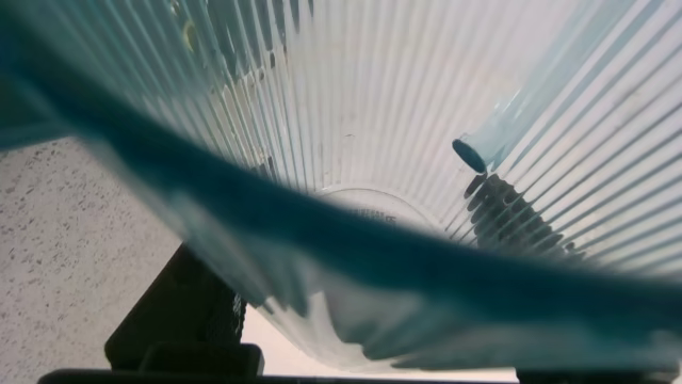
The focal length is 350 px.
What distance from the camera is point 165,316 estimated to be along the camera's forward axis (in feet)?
0.239

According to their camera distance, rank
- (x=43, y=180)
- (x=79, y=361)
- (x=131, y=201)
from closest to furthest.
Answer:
(x=43, y=180)
(x=131, y=201)
(x=79, y=361)

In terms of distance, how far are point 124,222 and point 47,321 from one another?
8.6cm

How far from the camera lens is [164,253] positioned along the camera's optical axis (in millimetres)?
405

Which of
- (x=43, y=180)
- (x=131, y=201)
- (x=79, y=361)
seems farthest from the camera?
(x=79, y=361)

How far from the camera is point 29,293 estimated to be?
0.219 metres

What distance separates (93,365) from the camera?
37.7 centimetres

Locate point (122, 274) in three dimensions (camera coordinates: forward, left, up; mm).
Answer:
(329, 208, -75)

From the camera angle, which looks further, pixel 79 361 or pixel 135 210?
pixel 79 361

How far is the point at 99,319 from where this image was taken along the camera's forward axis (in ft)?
1.087

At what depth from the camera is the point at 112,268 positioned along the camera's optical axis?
0.304 m

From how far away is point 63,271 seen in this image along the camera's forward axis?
240mm

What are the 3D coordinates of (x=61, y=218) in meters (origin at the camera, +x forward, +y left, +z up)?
(0.210, 0.170, -0.014)

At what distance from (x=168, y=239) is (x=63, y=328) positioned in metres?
0.134

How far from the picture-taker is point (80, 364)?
343 mm

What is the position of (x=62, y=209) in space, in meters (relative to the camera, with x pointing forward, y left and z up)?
(0.207, 0.167, -0.008)

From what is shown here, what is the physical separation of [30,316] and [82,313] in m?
0.066

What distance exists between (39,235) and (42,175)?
0.044m

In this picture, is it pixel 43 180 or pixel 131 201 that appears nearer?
pixel 43 180

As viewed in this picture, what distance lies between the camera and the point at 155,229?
346 millimetres

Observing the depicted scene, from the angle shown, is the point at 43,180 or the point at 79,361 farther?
the point at 79,361

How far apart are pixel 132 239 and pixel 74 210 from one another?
0.333 ft

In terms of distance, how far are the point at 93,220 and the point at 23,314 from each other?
71mm
